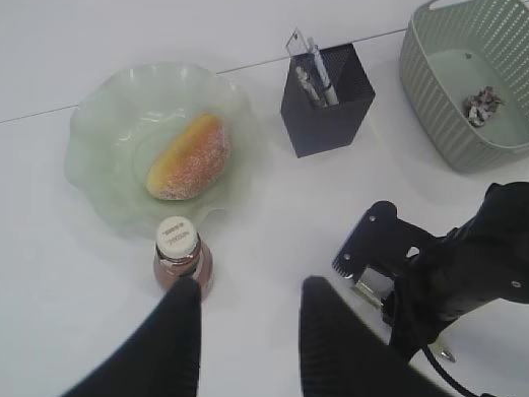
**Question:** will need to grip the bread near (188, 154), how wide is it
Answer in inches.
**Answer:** about 2.5 inches

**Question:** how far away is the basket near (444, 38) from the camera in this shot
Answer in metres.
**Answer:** about 0.665 metres

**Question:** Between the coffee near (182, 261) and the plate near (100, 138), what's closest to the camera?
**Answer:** the coffee

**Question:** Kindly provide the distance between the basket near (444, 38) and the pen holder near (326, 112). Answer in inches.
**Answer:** about 10.1 inches

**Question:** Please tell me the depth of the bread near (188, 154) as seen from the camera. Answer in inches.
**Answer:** about 21.3 inches

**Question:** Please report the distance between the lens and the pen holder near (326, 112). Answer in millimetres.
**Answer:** about 522 millimetres

